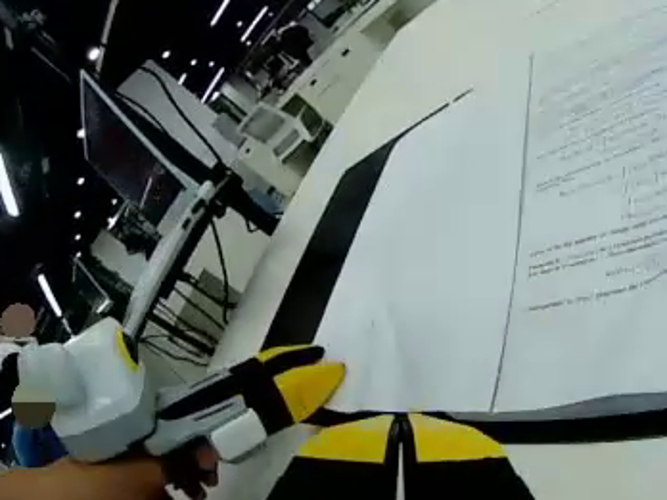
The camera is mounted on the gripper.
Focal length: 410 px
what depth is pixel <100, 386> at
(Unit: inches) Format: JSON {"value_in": 7.4}
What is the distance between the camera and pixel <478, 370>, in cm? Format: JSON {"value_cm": 15.8}
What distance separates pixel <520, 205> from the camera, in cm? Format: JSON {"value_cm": 19.6}
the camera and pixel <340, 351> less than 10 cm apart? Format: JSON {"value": false}
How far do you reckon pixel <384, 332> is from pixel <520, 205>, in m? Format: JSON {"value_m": 0.107}
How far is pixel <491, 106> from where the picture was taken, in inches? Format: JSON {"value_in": 11.4}
